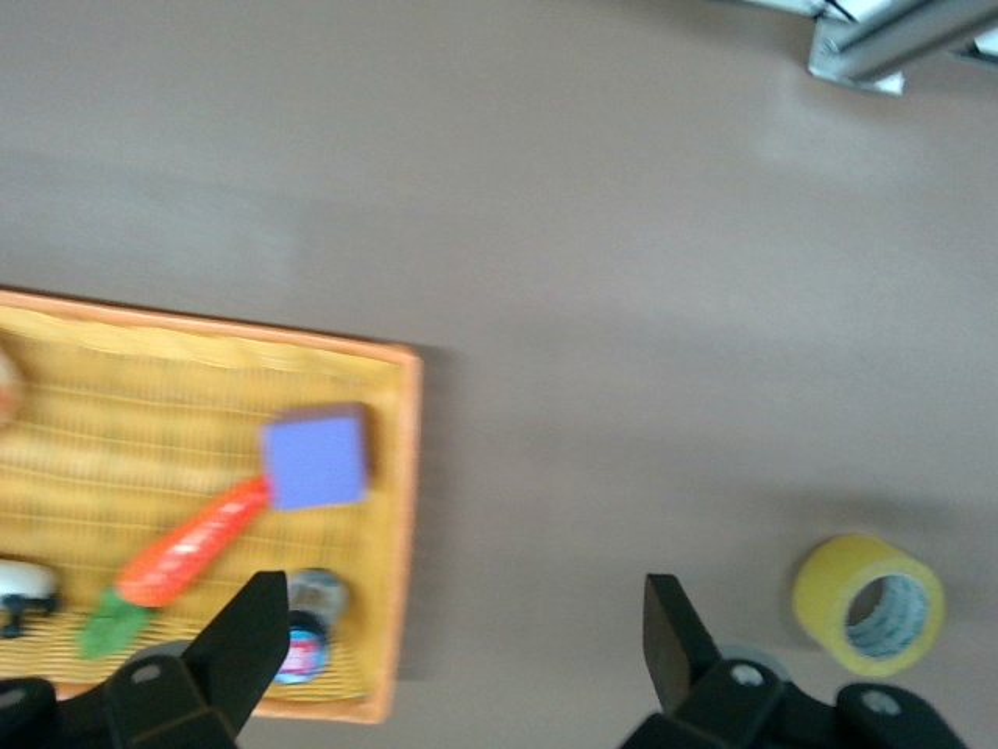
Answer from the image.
Sideways adjustment for the basket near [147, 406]? In inches, please. Use signs: + is right.
-10.3

What's the camera depth reading for the basket? In inches, please.
17.9

Robot, how far up or down in your own frame do you need to shift to line up with the basket? In inches, please. Use signs: + is down.
-0.7

